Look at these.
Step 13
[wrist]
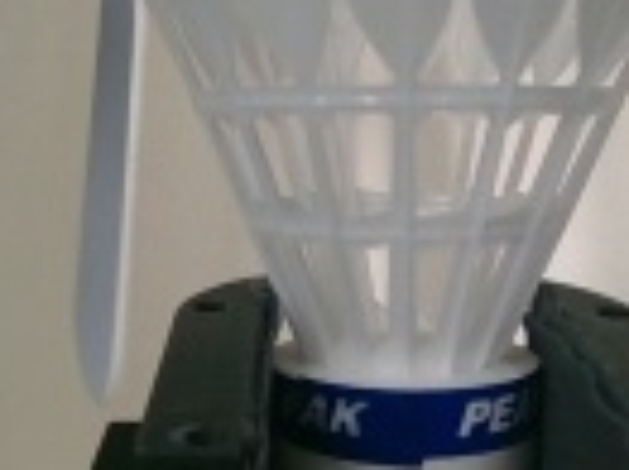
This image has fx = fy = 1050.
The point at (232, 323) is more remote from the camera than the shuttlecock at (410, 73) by 26 millimetres.
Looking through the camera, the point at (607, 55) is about 70 millimetres away.
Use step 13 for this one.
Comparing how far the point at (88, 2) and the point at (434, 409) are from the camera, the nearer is the point at (434, 409).
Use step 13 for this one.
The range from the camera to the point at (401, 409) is 79 millimetres.
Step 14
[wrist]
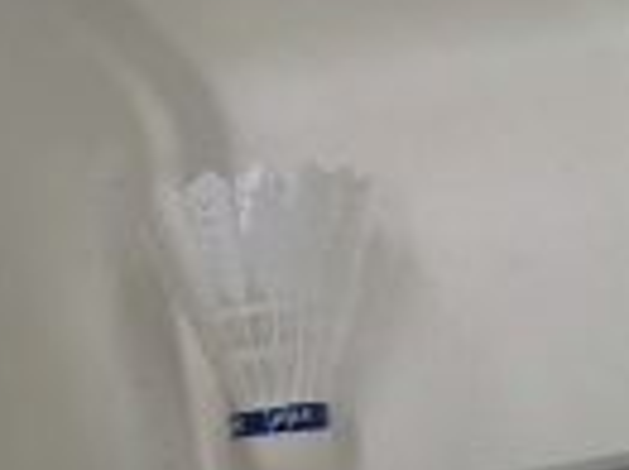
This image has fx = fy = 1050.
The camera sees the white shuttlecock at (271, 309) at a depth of 259 millimetres.
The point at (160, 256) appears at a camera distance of 294 millimetres.
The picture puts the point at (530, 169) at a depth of 312 millimetres.
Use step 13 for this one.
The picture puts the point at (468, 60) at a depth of 67 millimetres.
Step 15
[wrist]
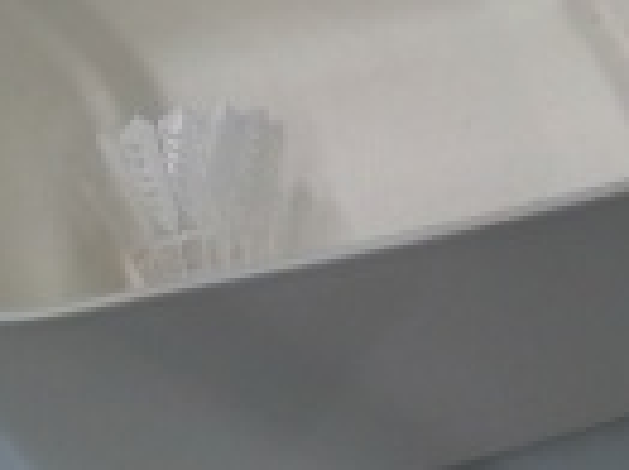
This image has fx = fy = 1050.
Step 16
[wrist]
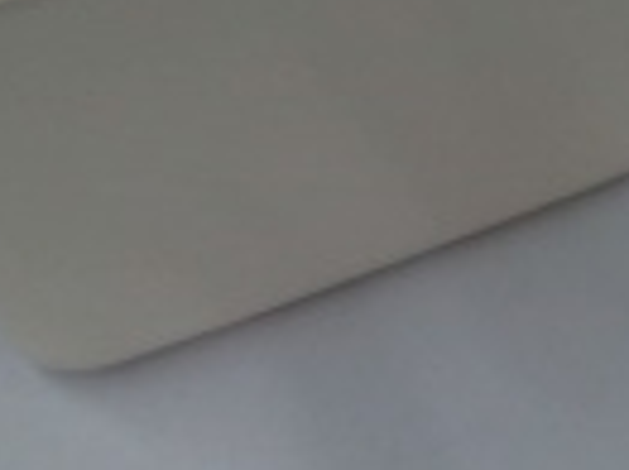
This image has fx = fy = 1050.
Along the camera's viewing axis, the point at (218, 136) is 241 millimetres out.
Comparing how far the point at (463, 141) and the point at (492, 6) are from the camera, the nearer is the point at (492, 6).
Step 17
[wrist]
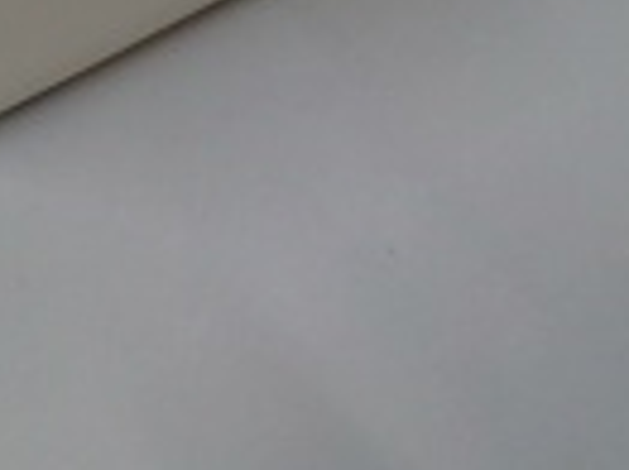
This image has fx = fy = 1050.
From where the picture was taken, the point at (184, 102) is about 331 millimetres away.
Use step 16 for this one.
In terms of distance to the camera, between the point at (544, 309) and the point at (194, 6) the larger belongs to the point at (544, 309).
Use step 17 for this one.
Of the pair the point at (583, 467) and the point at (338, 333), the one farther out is the point at (338, 333).
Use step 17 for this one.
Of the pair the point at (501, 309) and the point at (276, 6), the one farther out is the point at (276, 6).
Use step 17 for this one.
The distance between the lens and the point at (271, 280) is 278 millimetres.
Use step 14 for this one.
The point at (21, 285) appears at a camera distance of 235 millimetres.
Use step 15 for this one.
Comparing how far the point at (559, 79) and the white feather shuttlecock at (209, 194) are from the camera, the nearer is the white feather shuttlecock at (209, 194).
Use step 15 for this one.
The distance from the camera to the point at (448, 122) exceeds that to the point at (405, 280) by 180 millimetres.
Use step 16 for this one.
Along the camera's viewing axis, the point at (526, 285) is 321 millimetres out.
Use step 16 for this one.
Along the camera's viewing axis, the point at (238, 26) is 217 millimetres out.
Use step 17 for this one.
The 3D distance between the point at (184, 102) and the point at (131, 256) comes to 63 millimetres.
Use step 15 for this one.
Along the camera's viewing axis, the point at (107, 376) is 180 millimetres out.
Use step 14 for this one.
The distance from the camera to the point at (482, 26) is 328 millimetres.
